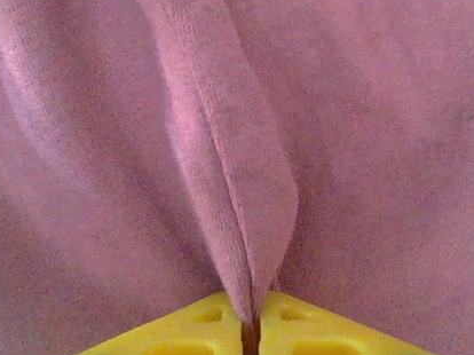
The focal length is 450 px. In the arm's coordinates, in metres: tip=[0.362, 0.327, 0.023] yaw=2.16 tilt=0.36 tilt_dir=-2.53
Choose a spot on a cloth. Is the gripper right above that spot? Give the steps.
Cloth: at (170, 91)
Going straight down, the gripper lands at: (253, 313)
Gap right in the image ≈ -0.016 m
Gap up in the image ≈ 0.047 m
Image right, in the arm's axes = (cos(yaw), sin(yaw)) = (cos(2.16), sin(2.16)) = (-0.556, 0.831)
Image up, in the arm's axes = (-sin(yaw), cos(yaw)) = (-0.831, -0.556)
Move = gap right × image right + gap up × image up = -0.016 × (-0.556, 0.831) + 0.047 × (-0.831, -0.556) = (-0.030, -0.039) m
Target = tip + move = (0.362, 0.327) + (-0.030, -0.039) = (0.332, 0.288) m
Length of the move = √((-0.030)² + (-0.039)²) = 0.049 m
Lined up (within 0.02 m)? 0.049 ≥ 0.02, so no
